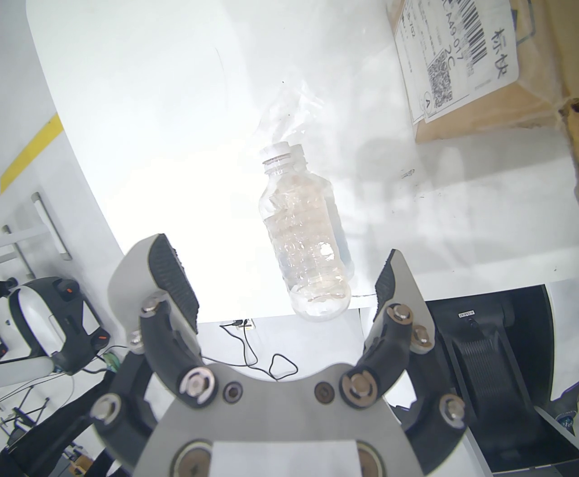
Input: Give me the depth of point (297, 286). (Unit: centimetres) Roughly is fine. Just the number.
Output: 23
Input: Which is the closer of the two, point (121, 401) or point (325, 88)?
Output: point (121, 401)
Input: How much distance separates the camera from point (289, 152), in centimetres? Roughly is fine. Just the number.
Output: 20
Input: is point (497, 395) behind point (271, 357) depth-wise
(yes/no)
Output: No.
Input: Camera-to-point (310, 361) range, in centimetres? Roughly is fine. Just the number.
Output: 116
